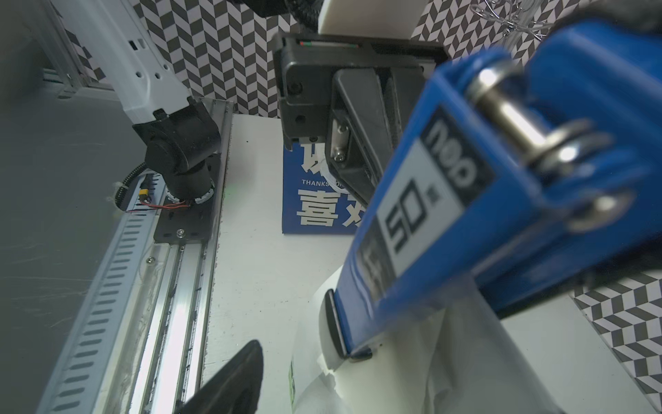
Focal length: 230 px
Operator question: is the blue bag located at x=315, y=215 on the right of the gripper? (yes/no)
no
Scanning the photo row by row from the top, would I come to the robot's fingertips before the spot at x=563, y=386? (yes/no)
yes
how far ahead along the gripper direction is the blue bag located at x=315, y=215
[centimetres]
29.1 centimetres
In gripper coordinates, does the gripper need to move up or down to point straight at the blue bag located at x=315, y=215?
down
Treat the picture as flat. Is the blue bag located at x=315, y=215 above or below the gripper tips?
above
